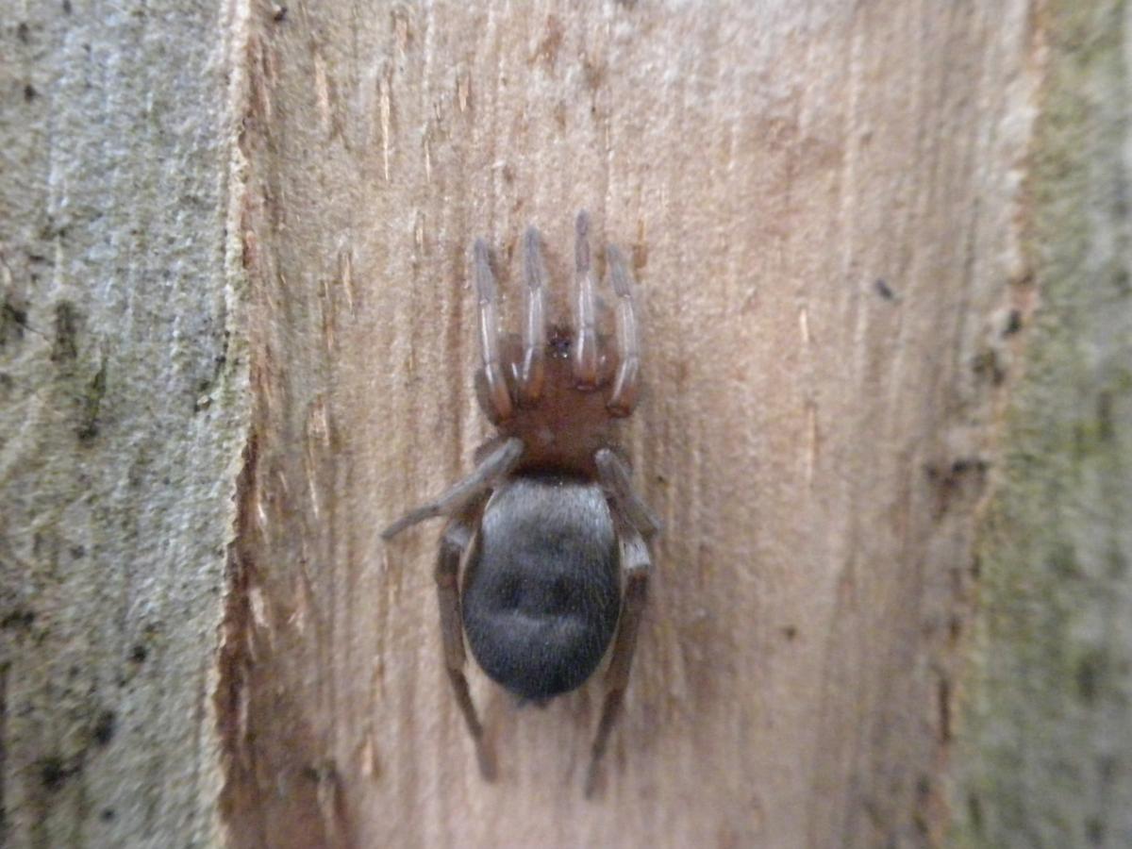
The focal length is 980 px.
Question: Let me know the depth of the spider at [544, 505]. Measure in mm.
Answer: That's 28 mm.

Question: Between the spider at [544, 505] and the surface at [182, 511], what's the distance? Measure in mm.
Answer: Looks like 10 mm.

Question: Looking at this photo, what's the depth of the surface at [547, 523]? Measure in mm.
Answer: The surface at [547, 523] sits about 28 mm away.

